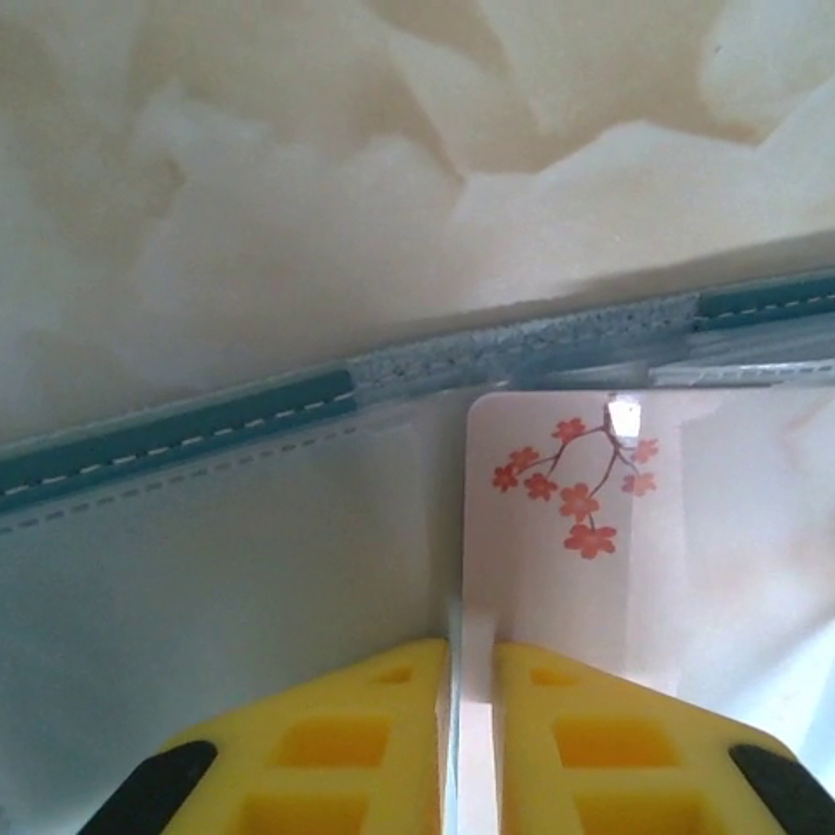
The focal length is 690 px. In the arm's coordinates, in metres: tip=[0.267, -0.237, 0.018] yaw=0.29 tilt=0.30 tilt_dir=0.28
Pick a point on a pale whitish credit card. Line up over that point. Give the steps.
Pale whitish credit card: at (682, 540)
Going straight down, the gripper lands at: (466, 661)
Offset right in the image ≈ 0.030 m
Offset up in the image ≈ 0.016 m
Image right, in the arm's axes = (cos(yaw), sin(yaw)) = (cos(0.29), sin(0.29)) = (0.958, 0.286)
Image up, in the arm's axes = (-sin(yaw), cos(yaw)) = (-0.286, 0.958)
Move = offset right × image right + offset up × image up = 0.030 × (0.958, 0.286) + 0.016 × (-0.286, 0.958) = (0.024, 0.024) m
New position = tip + move = (0.267, -0.237) + (0.024, 0.024) = (0.291, -0.213) m
Distance to move = √(0.024² + 0.024²) = 0.034 m
Lined up already (within 0.02 m)? 0.034 ≥ 0.02, so no
